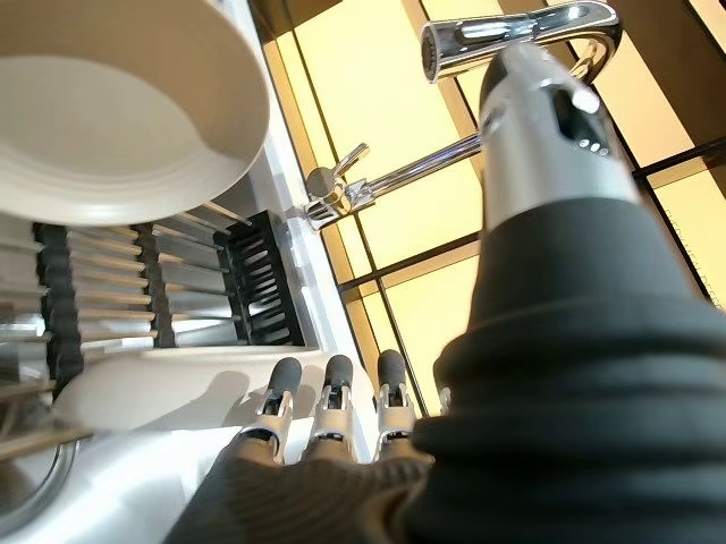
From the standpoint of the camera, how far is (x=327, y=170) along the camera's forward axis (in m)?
0.434

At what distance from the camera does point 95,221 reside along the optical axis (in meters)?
0.270

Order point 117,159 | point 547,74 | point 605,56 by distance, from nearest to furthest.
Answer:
point 547,74 → point 117,159 → point 605,56

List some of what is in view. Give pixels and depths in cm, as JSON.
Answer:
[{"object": "cream plate", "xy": [149, 391], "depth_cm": 16.6}]

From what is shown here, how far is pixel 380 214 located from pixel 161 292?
353mm

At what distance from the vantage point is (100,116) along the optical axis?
21.7 cm

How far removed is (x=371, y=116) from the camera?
0.633 m

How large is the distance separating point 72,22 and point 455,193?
0.478 metres

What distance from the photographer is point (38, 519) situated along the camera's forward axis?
0.199 meters

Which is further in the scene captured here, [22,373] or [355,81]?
[355,81]

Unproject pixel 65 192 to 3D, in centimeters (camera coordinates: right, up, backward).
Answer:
(-20.8, 6.1, -24.3)

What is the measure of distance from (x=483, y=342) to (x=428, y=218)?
20.14 inches

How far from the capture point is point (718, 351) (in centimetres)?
4.4

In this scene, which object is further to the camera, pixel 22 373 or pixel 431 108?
pixel 431 108

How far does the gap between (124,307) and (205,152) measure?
0.474 feet

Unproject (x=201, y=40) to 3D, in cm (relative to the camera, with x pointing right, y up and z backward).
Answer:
(-9.1, 13.6, -19.8)

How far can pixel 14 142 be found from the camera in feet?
0.664

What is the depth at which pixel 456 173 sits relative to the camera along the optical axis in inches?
21.57
